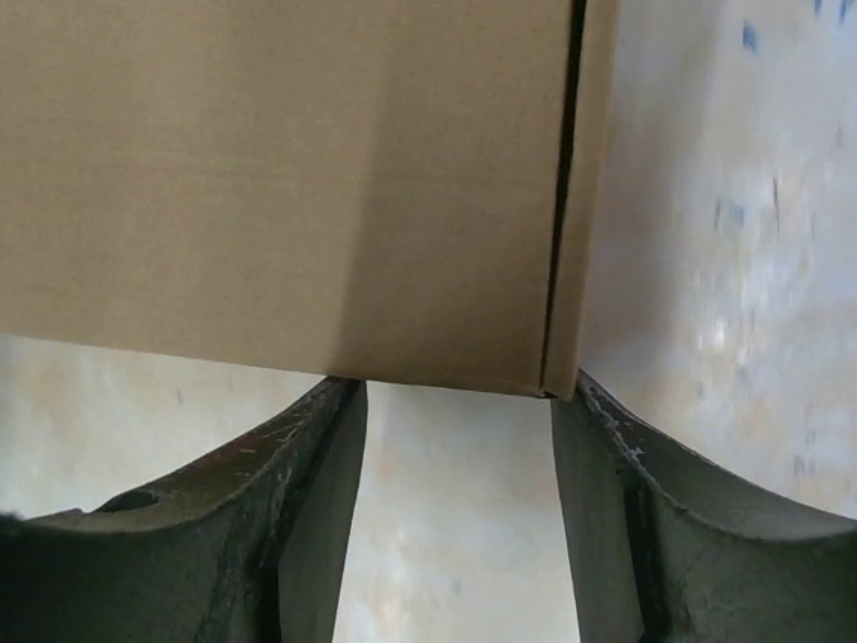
(1) How far the fingers are from the box at (220, 138)? A rough figure will do.
Solution: 71 millimetres.
